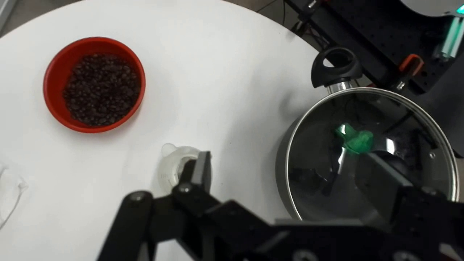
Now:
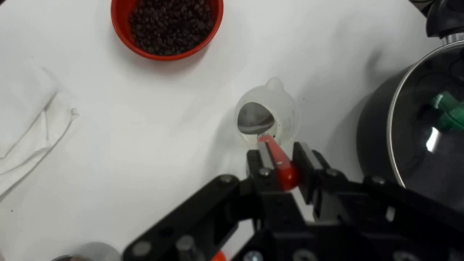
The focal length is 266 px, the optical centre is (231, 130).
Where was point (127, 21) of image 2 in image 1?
[61, 98]
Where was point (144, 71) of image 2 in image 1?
[84, 137]
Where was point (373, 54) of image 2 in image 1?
[284, 96]
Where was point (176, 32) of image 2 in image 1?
[109, 99]
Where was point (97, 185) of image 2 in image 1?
[53, 249]
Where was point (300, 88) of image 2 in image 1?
[226, 135]
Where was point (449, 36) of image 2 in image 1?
[330, 86]
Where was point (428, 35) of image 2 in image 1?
[314, 86]
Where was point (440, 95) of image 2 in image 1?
[341, 126]
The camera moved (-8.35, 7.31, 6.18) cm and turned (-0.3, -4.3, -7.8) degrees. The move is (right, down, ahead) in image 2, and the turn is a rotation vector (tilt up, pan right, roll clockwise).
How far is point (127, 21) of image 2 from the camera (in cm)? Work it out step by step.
Same point in image 1: (61, 98)
Lens distortion: small
Corrected for the turn = (61, 98) rotated by (0.3, 4.3, 7.8) degrees = (93, 77)
Shift in y = 77 - 21 = 56 px
Pixels from centre = 77 - 130 = -53 px
Depth = (focal length × move down - pixels from centre × move ahead) / shift = (266 × 7.31 - (-53) × 6.18) / 56 = (1944.46 - (-327.54)) / 56 = 2272 / 56 = 40.6 cm
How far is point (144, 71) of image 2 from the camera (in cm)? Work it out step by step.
Same point in image 1: (84, 137)
Lens distortion: small
Corrected for the turn = (84, 137) rotated by (0.3, 4.3, 7.8) degrees = (109, 117)
Shift in y = 117 - 71 = 46 px
Pixels from centre = 117 - 130 = -13 px
Depth = (focal length × move down - pixels from centre × move ahead) / shift = (266 × 7.31 - (-13) × 6.18) / 46 = (1944.46 - (-80.34)) / 46 = 2024.8 / 46 = 44.0 cm
